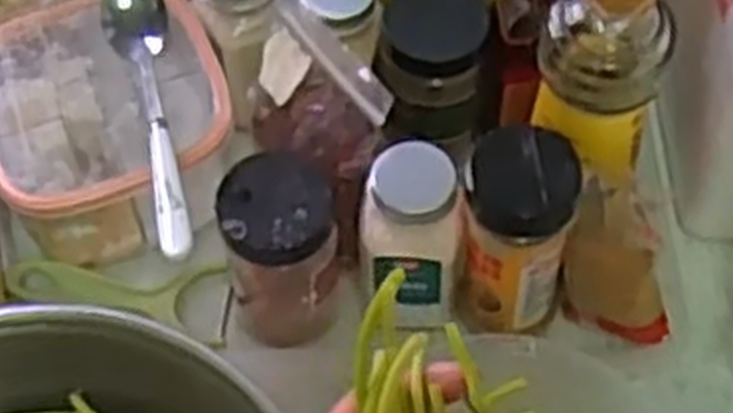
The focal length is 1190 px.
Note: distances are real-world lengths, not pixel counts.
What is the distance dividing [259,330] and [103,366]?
0.125 metres

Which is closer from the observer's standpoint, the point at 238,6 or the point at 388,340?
the point at 388,340

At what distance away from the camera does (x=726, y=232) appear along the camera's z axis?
670 millimetres

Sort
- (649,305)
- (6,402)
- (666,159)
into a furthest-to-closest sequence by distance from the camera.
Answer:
1. (666,159)
2. (649,305)
3. (6,402)

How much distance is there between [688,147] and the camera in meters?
0.694

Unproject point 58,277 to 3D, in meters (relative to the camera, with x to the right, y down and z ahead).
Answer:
(-0.174, 0.040, 0.669)

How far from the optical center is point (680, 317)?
65.0cm

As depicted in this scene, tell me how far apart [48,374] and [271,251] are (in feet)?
0.385

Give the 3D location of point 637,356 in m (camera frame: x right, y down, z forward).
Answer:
(0.144, 0.080, 0.650)

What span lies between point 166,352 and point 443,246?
15.3 cm

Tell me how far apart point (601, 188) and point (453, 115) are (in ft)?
0.381

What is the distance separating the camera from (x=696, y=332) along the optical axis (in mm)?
652

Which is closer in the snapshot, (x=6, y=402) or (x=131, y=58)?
(x=6, y=402)

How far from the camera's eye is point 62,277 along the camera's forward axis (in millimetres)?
669

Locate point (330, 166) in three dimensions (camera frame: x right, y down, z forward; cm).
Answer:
(-1.9, -2.1, 63.1)

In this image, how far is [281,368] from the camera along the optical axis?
2.163ft

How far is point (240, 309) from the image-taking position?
66.4cm

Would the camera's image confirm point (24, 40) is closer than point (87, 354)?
No

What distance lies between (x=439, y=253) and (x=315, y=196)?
7.3 centimetres

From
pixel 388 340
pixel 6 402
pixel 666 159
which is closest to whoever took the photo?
pixel 388 340

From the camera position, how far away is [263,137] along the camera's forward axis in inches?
25.46

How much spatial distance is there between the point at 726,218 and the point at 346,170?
0.211 meters

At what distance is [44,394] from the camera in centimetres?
54.7
